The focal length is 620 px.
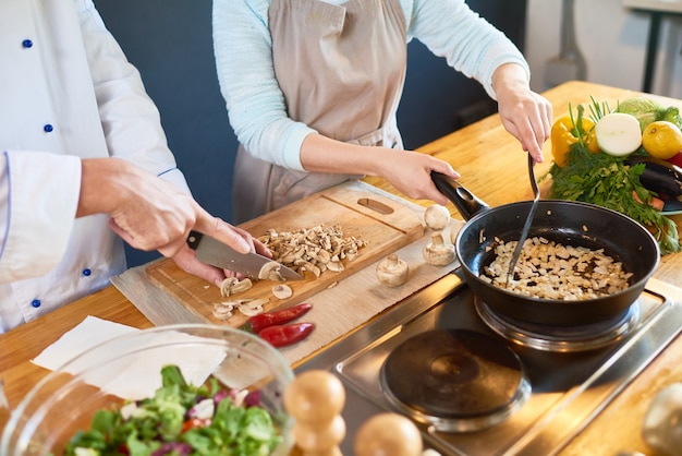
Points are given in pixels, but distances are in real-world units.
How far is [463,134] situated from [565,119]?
0.39 metres

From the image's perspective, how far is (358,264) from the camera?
119 centimetres

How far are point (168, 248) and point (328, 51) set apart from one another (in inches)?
25.9

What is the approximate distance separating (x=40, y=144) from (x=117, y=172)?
41 cm

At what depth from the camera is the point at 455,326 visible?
970 mm

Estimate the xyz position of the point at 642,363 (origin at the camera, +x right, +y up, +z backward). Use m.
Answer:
(0.42, -0.19, -0.87)

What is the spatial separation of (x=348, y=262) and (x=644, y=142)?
688 millimetres

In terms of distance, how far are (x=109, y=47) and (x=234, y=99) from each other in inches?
11.2

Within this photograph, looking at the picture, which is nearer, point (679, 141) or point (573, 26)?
point (679, 141)

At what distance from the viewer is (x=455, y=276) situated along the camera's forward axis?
3.61ft

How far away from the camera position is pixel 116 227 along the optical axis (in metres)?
1.05

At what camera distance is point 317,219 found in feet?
4.50

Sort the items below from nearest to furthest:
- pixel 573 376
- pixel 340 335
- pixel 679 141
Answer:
pixel 573 376 → pixel 340 335 → pixel 679 141

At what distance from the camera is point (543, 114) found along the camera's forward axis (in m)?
1.39

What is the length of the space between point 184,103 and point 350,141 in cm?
97

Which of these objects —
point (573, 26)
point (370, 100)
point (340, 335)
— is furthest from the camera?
point (573, 26)

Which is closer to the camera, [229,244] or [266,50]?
[229,244]

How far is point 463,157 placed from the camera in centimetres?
165

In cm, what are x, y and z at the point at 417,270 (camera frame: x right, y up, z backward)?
(15, -8, -117)

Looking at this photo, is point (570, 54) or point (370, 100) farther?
point (570, 54)

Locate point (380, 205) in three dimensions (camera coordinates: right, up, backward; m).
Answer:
(0.09, 0.05, -1.42)

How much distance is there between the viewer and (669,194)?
124 cm

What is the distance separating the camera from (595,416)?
2.59 ft
